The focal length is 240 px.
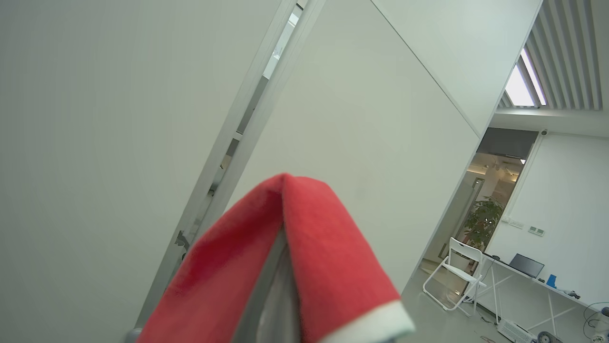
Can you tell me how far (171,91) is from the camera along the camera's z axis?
1.520 feet

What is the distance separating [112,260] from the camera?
493mm

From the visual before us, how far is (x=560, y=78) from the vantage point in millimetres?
2326

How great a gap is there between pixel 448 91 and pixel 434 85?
93 mm

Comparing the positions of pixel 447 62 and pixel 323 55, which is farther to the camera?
pixel 447 62

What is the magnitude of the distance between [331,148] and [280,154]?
161 millimetres

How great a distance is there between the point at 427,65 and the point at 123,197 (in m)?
0.954

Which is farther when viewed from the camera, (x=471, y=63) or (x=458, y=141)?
(x=458, y=141)

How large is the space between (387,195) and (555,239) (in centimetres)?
348.6

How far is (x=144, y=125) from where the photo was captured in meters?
0.458

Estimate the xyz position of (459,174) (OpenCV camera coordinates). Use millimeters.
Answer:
(727, 16, 1075)

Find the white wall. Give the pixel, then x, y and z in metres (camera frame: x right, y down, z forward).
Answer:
[95,118], at (-0.385, -0.097, 0.416)

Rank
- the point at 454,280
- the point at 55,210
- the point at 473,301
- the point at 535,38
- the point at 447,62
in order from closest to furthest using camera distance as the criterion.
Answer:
the point at 55,210 → the point at 447,62 → the point at 535,38 → the point at 473,301 → the point at 454,280

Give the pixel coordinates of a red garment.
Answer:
(328, 247)

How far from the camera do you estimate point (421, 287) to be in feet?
9.950

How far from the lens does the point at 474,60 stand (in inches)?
35.74

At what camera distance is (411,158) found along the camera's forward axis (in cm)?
88.0

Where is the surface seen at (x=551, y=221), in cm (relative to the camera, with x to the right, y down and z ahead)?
(318.2, 64.7, 284.3)

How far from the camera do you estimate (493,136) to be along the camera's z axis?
3670 mm
